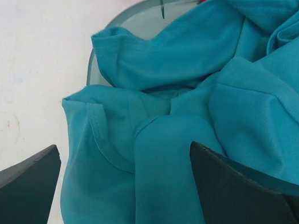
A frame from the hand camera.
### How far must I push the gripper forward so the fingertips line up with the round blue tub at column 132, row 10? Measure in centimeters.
15.0 cm

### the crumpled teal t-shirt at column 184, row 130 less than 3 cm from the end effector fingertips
No

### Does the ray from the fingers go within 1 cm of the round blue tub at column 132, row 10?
No

